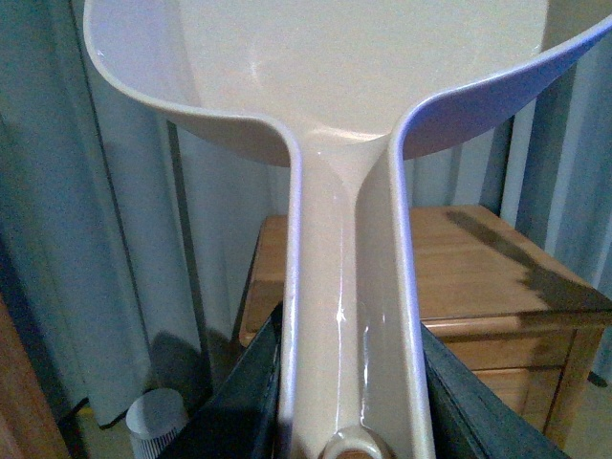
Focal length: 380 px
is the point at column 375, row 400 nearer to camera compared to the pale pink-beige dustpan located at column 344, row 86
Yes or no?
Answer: Yes
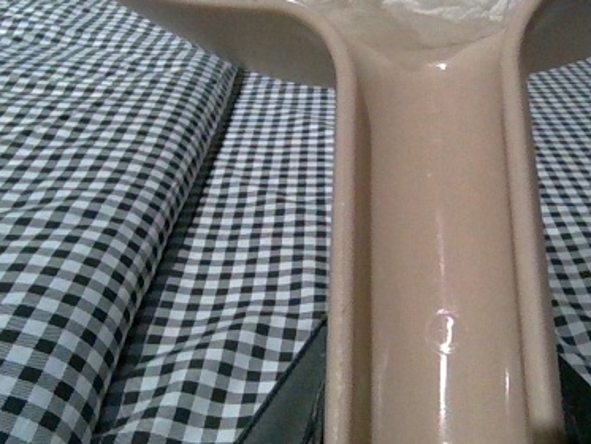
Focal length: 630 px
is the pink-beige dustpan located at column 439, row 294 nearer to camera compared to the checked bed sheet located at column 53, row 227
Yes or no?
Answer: Yes
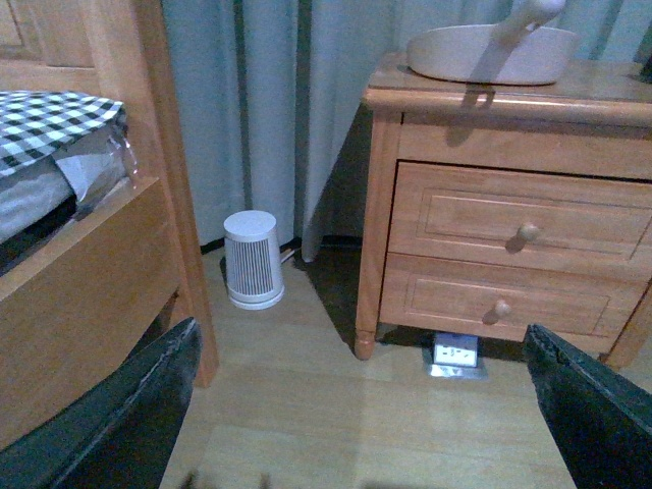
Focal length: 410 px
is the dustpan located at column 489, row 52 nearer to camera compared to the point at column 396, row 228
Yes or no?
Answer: Yes
